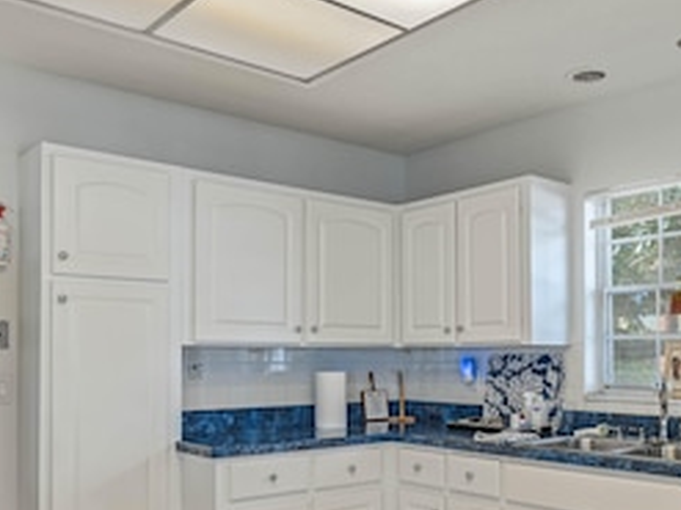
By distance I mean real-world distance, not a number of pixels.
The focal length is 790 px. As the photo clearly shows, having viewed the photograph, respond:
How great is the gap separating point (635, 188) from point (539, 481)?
144 centimetres

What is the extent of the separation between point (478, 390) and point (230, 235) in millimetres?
1518

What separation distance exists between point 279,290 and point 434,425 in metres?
1.18

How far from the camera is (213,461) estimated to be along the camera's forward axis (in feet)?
10.7

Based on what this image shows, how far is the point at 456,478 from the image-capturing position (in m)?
3.36

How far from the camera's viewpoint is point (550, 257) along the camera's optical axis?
145 inches

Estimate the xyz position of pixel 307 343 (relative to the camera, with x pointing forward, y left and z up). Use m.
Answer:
(3.91, 0.15, -0.45)

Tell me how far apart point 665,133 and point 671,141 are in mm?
50

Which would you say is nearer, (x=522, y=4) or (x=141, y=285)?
(x=522, y=4)

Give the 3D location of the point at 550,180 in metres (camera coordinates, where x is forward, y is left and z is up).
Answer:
(3.80, -1.02, 0.35)

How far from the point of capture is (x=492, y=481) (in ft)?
10.5

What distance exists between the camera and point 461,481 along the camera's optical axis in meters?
3.34

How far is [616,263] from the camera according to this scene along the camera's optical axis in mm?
3708

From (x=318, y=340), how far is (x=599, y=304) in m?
1.38

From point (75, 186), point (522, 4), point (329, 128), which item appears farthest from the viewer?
point (329, 128)

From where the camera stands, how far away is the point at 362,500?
11.8ft

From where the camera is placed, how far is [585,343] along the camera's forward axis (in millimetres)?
3641

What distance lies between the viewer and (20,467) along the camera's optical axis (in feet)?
10.9

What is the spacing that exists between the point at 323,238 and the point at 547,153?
1.19m

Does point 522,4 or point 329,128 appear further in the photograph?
point 329,128

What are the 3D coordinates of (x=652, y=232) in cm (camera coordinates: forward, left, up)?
(357, -144, 10)

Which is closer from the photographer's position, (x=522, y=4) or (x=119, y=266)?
(x=522, y=4)

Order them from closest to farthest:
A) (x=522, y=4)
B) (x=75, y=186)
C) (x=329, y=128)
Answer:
(x=522, y=4) → (x=75, y=186) → (x=329, y=128)
